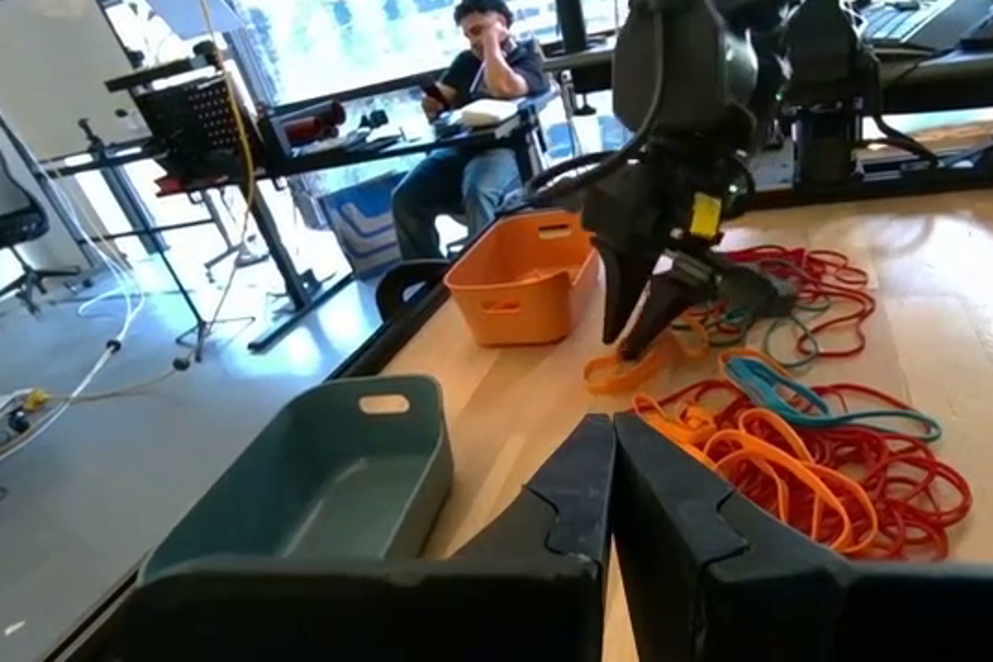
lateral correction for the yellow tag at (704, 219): Right.
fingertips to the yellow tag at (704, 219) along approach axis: 0.271 metres.
